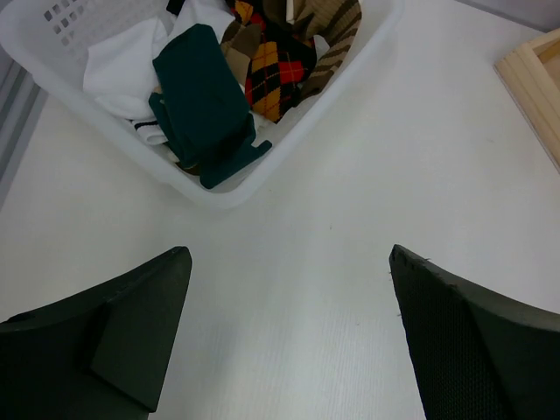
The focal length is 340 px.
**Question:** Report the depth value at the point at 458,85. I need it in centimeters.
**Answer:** 51.6 centimeters.

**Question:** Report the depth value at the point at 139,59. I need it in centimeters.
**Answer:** 38.4 centimeters.

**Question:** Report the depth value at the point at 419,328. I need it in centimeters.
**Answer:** 11.6 centimeters.

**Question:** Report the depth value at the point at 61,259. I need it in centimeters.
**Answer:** 34.6 centimeters.

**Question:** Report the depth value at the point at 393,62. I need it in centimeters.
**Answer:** 49.9 centimeters.

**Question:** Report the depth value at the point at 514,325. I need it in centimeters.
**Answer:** 6.7 centimeters.

